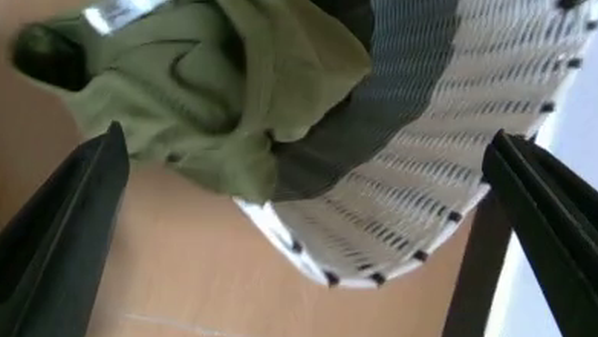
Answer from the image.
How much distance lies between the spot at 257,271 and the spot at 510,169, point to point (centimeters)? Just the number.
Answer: 56.6
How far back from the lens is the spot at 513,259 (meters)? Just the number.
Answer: 0.794
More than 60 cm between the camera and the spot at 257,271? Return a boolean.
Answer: true
